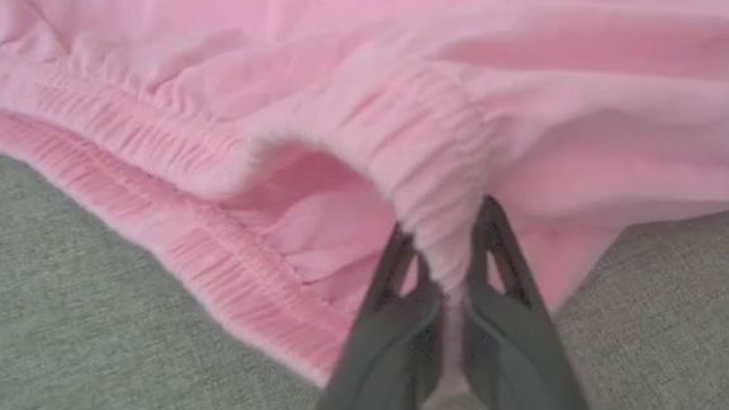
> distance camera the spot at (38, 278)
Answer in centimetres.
Around 18.0 centimetres
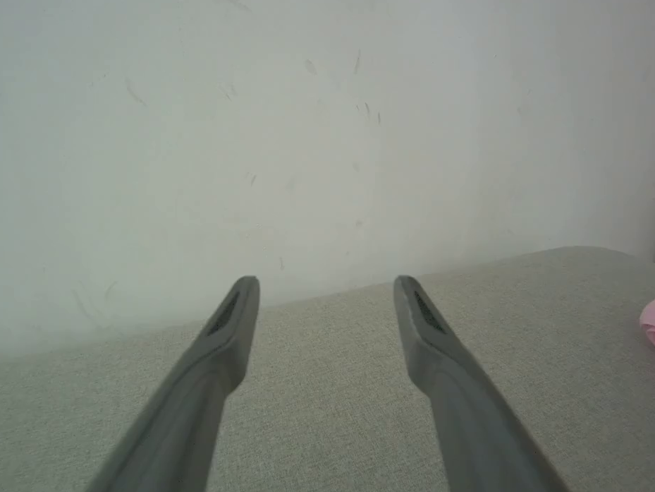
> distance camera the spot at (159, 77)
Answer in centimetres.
Around 38.5 centimetres
